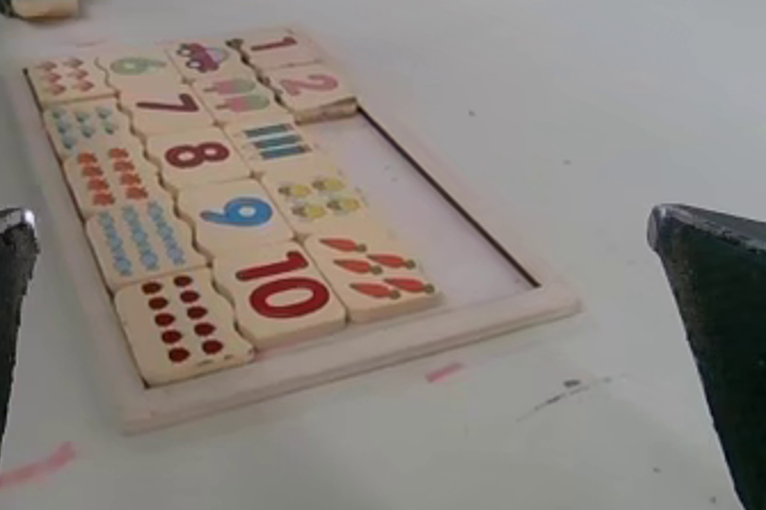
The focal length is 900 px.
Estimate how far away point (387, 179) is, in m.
0.29
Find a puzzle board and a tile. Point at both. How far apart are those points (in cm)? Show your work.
Puzzle board: at (254, 232), depth ≈ 26.1 cm
Tile: at (179, 328), depth ≈ 22.5 cm
Offset across the image ≈ 2.9 cm
Depth offset = 26.1 - 22.5 = 3.6 cm
Distance = √(offset across the image² + depth offset²) = √(2.9² + 3.6²) = 4.6 cm
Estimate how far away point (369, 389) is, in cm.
21.6
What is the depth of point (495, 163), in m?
0.30
